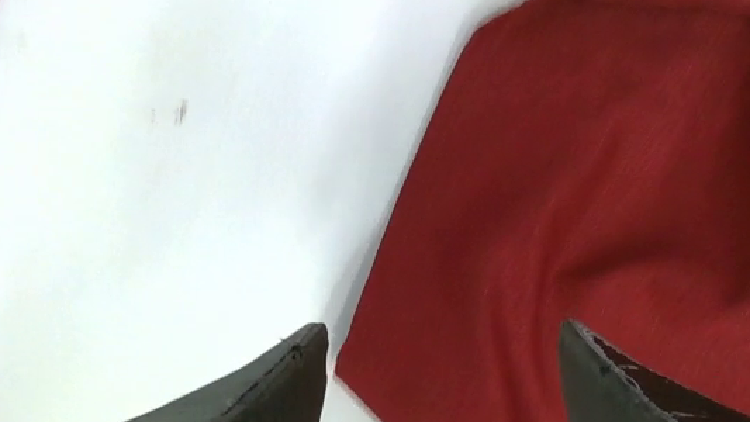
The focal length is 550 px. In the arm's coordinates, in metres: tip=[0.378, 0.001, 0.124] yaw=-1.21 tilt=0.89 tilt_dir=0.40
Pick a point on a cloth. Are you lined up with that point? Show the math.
Cloth: pixel (655, 163)
Where the gripper would land if it went straight down: (454, 308)
Gap right in the image ~ 0.092 m
Gap up in the image ~ 0.067 m
Image right, in the arm's axes = (cos(yaw), sin(yaw)) = (cos(-1.21), sin(-1.21)) = (0.353, -0.936)
Image up, in the arm's axes = (-sin(yaw), cos(yaw)) = (0.936, 0.353)
Move = gap right * image right + gap up * image up = 0.092 * (0.353, -0.936) + 0.067 * (0.936, 0.353) = (0.095, -0.062) m
Goal = tip + move = (0.378, 0.001) + (0.095, -0.062) = (0.473, -0.061) m
Distance to move = sqrt(0.095**2 + (-0.062)**2) = 0.113 m
Lined up (within 0.02 m)? 0.113 >= 0.02, so no
